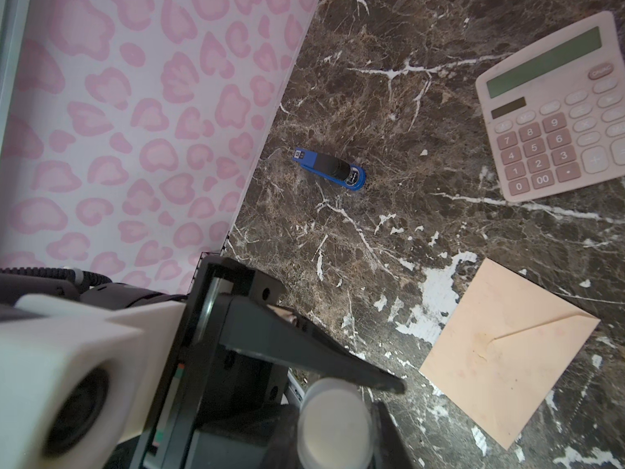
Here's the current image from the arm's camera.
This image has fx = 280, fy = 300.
The spot at x=16, y=117 or the spot at x=255, y=350, farther from camera?
A) the spot at x=16, y=117
B) the spot at x=255, y=350
A) the spot at x=16, y=117
Estimate the distance between the camera and the spot at x=397, y=174.
A) 19.8 centimetres
B) 9.6 centimetres
C) 41.0 centimetres
C) 41.0 centimetres
Find the real distance, not the image one, between the spot at x=397, y=174 and the spot at x=16, y=41.
A) 104.4 centimetres
B) 198.9 centimetres
C) 28.8 centimetres
D) 54.8 centimetres
D) 54.8 centimetres
